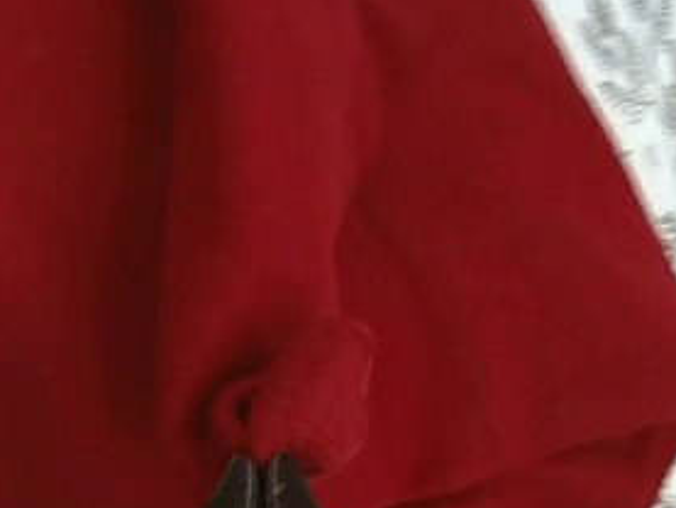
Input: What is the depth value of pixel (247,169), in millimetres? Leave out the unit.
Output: 196
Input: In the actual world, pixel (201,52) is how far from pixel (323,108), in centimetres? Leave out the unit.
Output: 2.9
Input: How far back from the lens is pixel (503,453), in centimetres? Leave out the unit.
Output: 25.2
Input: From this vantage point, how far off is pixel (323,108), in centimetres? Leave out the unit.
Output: 21.5
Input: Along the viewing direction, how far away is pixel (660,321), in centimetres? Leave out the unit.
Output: 26.4
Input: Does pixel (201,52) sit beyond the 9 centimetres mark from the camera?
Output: Yes.
